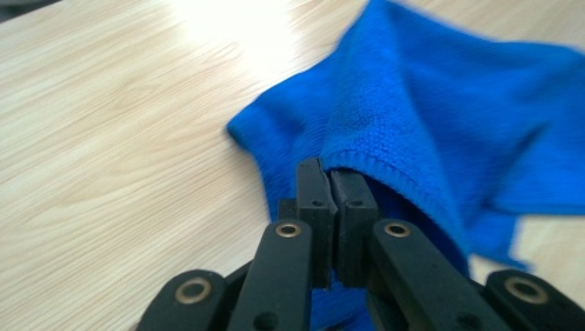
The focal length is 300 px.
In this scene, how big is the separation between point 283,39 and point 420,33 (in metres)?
0.10

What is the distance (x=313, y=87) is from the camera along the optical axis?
18.9 cm

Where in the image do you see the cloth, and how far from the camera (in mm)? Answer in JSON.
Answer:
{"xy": [447, 104], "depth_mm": 176}

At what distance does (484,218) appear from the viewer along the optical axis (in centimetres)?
14.8

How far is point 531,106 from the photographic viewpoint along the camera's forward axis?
17.5 cm

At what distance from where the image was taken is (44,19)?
0.907ft

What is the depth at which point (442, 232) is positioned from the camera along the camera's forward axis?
3.82 inches

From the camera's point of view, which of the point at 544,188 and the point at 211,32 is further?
the point at 211,32

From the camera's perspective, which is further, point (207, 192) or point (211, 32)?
point (211, 32)

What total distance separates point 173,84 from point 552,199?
238mm

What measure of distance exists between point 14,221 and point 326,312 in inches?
6.86

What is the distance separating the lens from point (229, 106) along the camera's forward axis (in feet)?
0.66

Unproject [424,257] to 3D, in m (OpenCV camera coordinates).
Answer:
(0.027, 0.019, 0.061)

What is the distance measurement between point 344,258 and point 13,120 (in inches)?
9.78

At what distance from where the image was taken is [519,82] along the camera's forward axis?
181 millimetres

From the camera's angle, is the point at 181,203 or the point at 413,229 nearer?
the point at 413,229

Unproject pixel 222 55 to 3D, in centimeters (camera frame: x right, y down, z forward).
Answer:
(-5.5, -8.6, 23.2)

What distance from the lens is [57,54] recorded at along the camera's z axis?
246 millimetres
